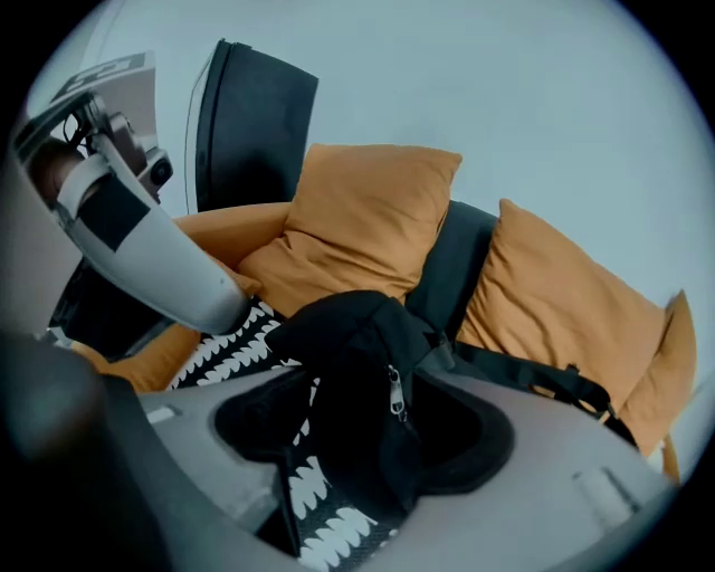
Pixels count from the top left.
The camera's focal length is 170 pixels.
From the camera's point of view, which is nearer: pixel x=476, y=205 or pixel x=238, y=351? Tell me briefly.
Looking at pixel x=476, y=205 and pixel x=238, y=351, what sits nearer the lens is pixel x=238, y=351.
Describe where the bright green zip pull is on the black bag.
The zip pull on the black bag is silvery, not bright green, and it hangs on the front of the bag.
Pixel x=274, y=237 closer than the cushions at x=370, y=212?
no
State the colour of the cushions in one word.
Orange
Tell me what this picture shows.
A fisheye view shows a black bag with a zip in front of several orange cushions against a pale wall, with pale grey robot or gripper parts in the foreground and at the left.
